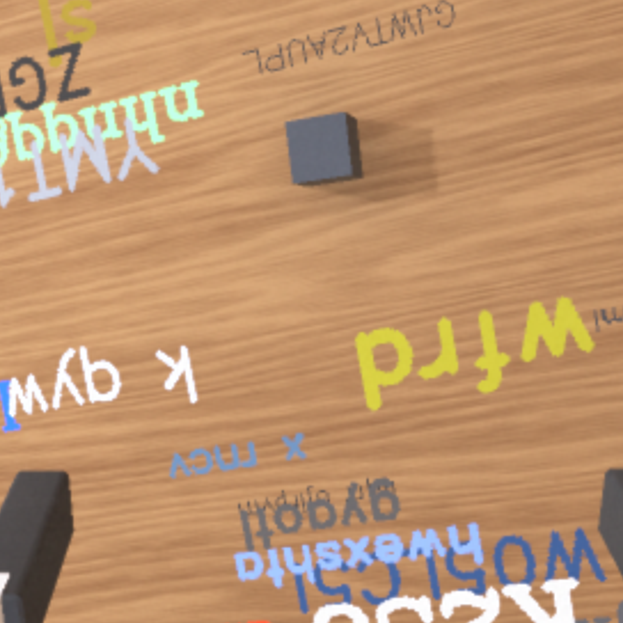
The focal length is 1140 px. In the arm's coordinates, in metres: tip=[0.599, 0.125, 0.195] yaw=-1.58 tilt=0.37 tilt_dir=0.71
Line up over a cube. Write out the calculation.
Cube: pixel (324, 150)
Spot straight below the gripper: (482, 352)
Error right in the image ≈ -0.054 m
Error up in the image ≈ 0.070 m
Image right, in the arm's axes = (cos(yaw), sin(yaw)) = (cos(-1.58), sin(-1.58)) = (-0.009, -1.000)
Image up, in the arm's axes = (-sin(yaw), cos(yaw)) = (1.000, -0.009)
Move = error right · image right + error up · image up = -0.054 · (-0.009, -1.000) + 0.070 · (1.000, -0.009) = (0.070, 0.053) m
Target = tip + move = (0.599, 0.125) + (0.070, 0.053) = (0.669, 0.178) m
Distance to move = √(0.070² + 0.053²) = 0.088 m
Lined up before moving (within 0.02 m)? 0.088 ≥ 0.02, so no
